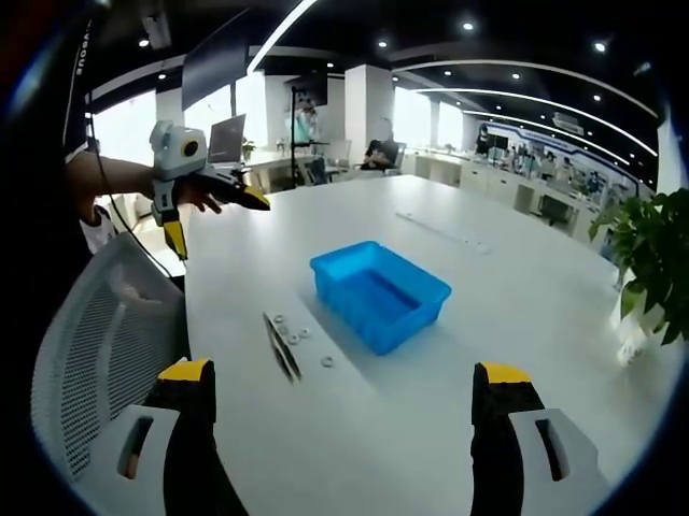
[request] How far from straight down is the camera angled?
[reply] 59°
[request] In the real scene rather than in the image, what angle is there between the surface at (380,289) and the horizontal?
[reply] 2°
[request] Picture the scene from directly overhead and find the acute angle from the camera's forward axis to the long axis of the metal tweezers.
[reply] 33°
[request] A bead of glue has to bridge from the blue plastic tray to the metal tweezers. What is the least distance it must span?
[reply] 76 millimetres
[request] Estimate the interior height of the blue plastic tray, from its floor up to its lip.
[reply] 50 millimetres
